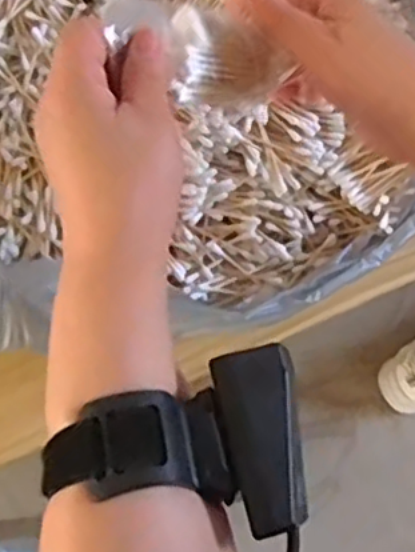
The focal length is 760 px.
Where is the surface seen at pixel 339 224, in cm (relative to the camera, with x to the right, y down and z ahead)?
(9.4, -3.7, 53.8)

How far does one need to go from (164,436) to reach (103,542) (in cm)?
4.1

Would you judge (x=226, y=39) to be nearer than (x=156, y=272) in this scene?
No

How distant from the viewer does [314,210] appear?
1.727 ft

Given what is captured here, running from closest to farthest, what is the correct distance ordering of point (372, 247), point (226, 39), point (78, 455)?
point (78, 455) < point (226, 39) < point (372, 247)

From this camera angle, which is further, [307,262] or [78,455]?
[307,262]

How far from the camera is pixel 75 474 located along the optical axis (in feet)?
0.950

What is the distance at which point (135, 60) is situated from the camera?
14.00 inches

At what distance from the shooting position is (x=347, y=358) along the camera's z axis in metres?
1.063

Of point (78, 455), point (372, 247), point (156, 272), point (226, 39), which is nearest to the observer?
point (78, 455)

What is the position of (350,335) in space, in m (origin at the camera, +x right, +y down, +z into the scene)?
(0.202, 0.083, 1.078)

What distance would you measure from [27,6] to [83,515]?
0.374m

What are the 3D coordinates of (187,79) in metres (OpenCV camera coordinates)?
(-0.010, -0.098, 0.372)

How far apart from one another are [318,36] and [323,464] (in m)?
0.732

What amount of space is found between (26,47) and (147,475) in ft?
1.145

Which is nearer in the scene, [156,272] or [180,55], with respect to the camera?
[156,272]

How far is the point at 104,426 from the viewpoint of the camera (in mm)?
290

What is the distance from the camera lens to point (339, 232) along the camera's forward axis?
539 mm

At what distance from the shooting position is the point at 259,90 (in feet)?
1.336

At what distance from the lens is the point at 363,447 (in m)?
1.012

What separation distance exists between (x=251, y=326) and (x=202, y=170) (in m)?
0.106

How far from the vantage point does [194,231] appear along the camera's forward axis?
52.3 centimetres

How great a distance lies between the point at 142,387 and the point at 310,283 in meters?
0.220
